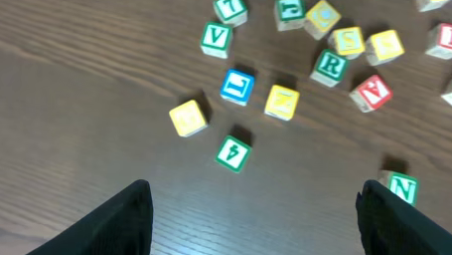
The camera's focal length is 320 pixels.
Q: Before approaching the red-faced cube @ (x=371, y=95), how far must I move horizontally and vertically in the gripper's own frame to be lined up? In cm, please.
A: Right by 13.0 centimeters; down by 9.3 centimeters.
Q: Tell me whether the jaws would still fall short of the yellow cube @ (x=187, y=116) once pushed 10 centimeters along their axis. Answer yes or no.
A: Yes.
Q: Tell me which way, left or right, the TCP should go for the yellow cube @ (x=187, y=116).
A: Left.
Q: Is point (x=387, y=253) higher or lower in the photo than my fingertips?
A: Lower.
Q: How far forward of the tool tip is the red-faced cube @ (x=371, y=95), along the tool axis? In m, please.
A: 0.242 meters.
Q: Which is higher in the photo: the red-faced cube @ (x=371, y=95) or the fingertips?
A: The red-faced cube @ (x=371, y=95).
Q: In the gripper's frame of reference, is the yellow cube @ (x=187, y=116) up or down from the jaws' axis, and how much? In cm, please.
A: Down by 11.1 centimeters.
